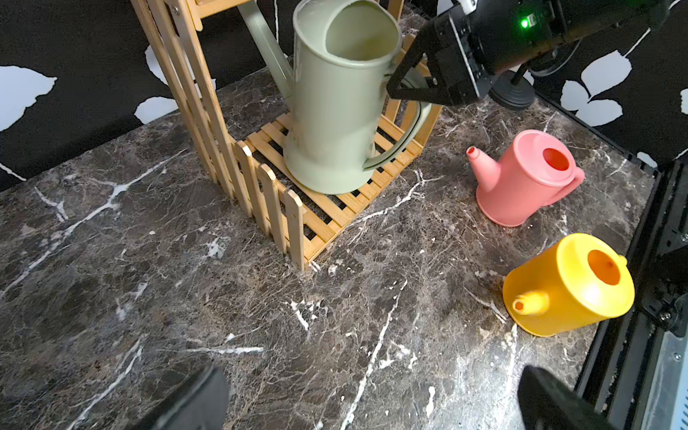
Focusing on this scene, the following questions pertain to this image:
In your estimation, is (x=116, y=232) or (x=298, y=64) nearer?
(x=298, y=64)

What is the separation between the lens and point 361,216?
0.473 meters

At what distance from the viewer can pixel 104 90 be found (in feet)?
1.498

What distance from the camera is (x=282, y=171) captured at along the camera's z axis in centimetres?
47.4

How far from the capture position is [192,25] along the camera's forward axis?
0.745ft

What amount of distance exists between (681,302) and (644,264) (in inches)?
2.65

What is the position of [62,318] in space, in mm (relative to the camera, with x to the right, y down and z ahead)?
(-316, 109, 377)

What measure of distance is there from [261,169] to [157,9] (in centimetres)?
13.6

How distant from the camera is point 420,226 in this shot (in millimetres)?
473

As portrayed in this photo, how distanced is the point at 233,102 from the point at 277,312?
35.9 centimetres

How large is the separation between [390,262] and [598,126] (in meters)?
0.662

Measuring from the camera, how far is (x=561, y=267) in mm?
325

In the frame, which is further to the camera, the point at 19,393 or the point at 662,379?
the point at 662,379

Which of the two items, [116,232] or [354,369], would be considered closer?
[354,369]

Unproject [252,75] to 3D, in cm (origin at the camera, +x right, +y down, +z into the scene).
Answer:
(-17.2, -25.0, 59.4)

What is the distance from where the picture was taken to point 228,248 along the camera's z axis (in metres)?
0.430

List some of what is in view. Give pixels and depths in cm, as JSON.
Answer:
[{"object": "pink can", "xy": [528, 180], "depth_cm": 39.9}, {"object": "sage-green can", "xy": [340, 101], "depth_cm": 32.8}, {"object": "yellow can", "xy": [569, 288], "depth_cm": 31.6}]

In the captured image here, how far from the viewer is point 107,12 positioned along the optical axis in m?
0.403
